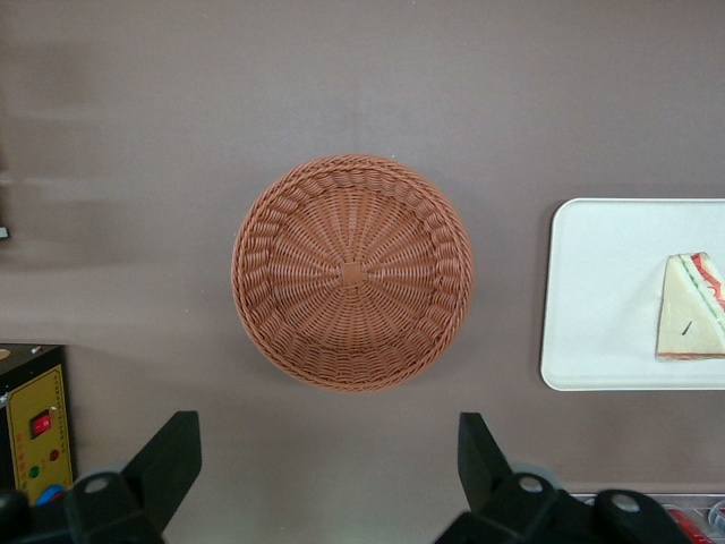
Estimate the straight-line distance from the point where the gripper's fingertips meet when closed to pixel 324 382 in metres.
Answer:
0.401

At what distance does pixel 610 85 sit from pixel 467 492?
0.586m

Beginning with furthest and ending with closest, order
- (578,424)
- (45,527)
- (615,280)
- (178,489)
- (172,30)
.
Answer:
1. (578,424)
2. (615,280)
3. (172,30)
4. (178,489)
5. (45,527)

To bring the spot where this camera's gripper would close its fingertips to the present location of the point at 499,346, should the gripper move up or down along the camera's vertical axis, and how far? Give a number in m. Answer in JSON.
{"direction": "down", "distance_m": 0.042}

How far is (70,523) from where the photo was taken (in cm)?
9.3

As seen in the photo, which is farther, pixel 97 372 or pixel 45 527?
pixel 97 372

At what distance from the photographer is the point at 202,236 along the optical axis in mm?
576

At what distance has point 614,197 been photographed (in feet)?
1.882

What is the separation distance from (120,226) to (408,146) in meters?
0.388

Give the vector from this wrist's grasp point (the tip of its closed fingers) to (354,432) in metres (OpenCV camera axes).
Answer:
(-0.005, 0.169, 0.465)

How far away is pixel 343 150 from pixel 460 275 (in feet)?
0.708

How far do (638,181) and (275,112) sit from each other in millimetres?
476

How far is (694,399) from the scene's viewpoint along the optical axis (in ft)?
2.054

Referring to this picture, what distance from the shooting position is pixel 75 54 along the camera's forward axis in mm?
535

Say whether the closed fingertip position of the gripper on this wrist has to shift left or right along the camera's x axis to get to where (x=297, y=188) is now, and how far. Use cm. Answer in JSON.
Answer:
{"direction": "left", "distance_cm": 6.9}

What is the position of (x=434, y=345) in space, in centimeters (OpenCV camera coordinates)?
(8.7, 8.5, 55.4)

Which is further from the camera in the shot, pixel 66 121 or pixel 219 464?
pixel 219 464

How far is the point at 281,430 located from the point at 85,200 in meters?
0.405

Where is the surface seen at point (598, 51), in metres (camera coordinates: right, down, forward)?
(0.289, -0.281, 0.542)

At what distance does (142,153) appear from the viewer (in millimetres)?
556

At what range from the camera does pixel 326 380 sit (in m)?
0.559

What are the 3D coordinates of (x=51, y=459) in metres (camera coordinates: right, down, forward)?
(-0.415, 0.240, 0.577)

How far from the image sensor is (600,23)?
1.758 feet

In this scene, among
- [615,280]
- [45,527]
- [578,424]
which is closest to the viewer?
[45,527]

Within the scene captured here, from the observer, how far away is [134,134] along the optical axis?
1.811 ft

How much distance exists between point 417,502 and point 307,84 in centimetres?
60.2

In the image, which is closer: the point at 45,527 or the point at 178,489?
the point at 45,527
